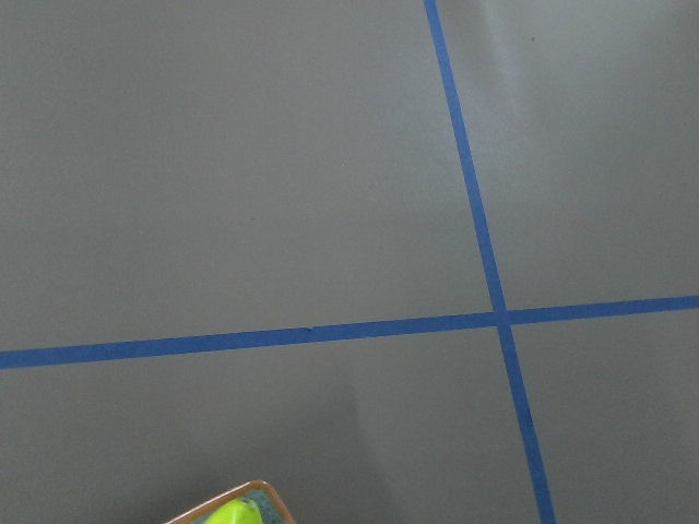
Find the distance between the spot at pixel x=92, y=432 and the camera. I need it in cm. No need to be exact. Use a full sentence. The spot at pixel x=92, y=432 has a depth from the camera of 28 cm.
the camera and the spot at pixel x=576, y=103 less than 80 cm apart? yes
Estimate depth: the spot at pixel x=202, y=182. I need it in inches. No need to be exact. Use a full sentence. From where the picture was taken, the spot at pixel x=202, y=182 is about 14 in away.
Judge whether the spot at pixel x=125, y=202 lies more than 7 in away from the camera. yes
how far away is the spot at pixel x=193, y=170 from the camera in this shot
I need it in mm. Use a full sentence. The depth of the spot at pixel x=193, y=170 is 346 mm.
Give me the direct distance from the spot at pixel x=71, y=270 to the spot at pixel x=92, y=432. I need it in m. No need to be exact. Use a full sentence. Measured in 3D, the distance from the spot at pixel x=71, y=270 to the spot at pixel x=92, y=432 is 0.10 m.
